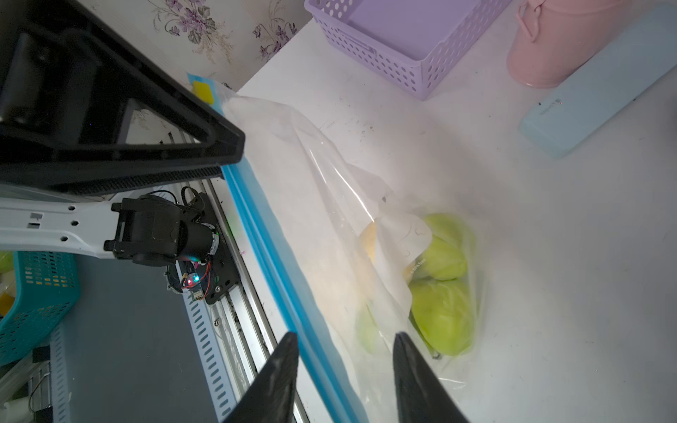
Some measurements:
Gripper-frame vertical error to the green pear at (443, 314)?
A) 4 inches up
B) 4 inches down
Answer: B)
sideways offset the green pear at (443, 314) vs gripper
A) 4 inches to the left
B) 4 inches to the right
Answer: B)
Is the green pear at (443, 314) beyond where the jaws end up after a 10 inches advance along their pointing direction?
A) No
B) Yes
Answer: A)
